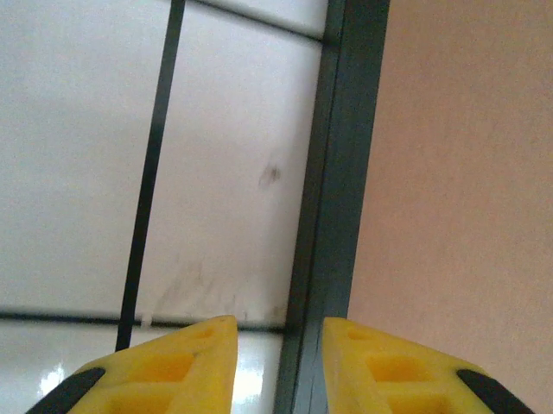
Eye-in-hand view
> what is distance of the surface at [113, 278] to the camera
0.100m
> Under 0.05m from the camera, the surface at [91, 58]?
no
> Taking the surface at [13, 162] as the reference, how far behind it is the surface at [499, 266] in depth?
0.049m
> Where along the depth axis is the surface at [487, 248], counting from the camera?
0.138m
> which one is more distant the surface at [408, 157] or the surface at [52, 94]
the surface at [408, 157]
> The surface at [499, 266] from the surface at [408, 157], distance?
0.064m
